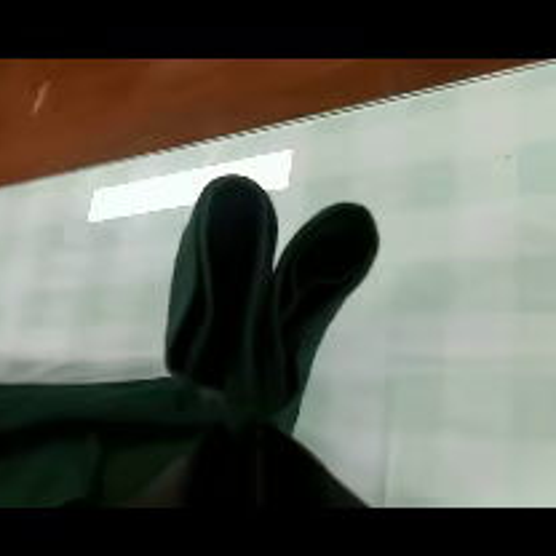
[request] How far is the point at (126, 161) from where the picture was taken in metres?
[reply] 0.618
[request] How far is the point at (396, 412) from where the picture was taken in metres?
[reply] 0.388
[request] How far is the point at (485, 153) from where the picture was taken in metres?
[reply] 0.432
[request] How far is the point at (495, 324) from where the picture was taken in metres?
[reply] 0.381
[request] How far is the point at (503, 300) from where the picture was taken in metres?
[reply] 0.385
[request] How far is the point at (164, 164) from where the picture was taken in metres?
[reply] 0.588
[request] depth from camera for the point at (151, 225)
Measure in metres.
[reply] 0.564
